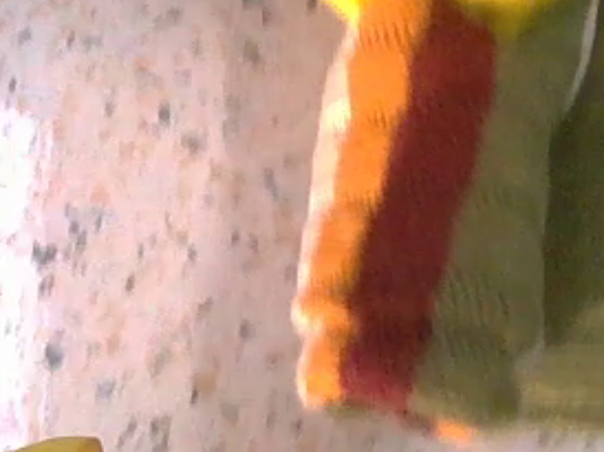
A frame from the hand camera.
Using depth, how far is the point at (23, 349) from the point at (267, 309)? In cm, please. A rough figure will do. -> 4 centimeters
camera to the point at (267, 309) distance pls
In cm, please. A rough figure will do. -> 14 centimeters
the depth at the point at (527, 276)? In cm, please. A rough figure will do. -> 11 centimeters
ok so the point at (490, 212) and the point at (556, 356), which one is further away from the camera in this shot -> the point at (556, 356)
